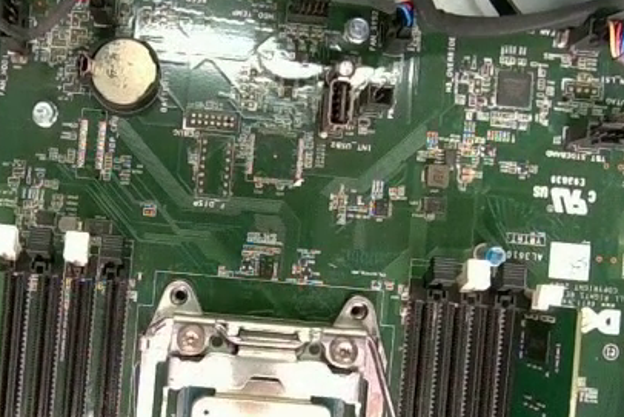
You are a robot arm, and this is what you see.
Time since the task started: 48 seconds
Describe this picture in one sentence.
A close view of a green computer motherboard with a round coin battery at the upper left, a silvery metal processor socket at the bottom, and dark memory slots on both sides of it.
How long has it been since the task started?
48 seconds
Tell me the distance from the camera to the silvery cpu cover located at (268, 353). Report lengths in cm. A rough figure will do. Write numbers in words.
Eighteen centimetres
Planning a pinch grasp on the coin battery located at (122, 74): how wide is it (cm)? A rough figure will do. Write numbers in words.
Two centimetres
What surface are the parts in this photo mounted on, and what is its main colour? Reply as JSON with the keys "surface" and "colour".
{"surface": "circuit board", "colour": "green"}
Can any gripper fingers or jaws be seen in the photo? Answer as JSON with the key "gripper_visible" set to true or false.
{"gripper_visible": false}
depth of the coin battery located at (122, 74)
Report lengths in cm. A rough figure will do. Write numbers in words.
Eighteen centimetres
